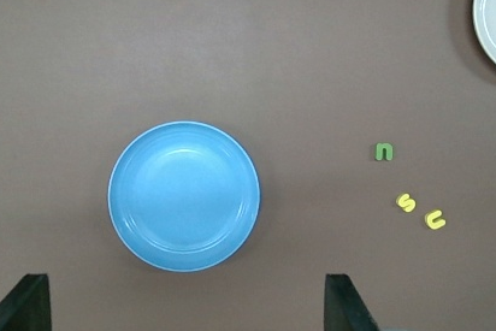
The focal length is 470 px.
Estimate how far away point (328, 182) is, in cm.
64.6
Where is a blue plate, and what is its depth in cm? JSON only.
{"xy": [183, 193], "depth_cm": 62.9}
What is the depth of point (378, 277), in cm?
65.1
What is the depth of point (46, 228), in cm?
62.7
